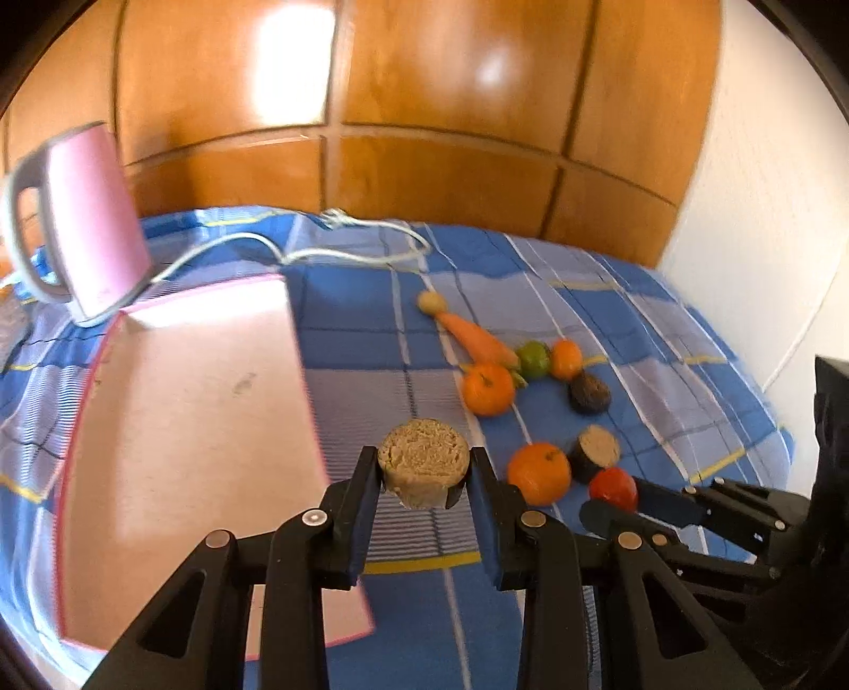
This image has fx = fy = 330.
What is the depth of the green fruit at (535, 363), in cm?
27.1
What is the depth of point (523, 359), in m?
0.259
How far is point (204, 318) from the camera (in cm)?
26.1
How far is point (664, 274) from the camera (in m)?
0.630
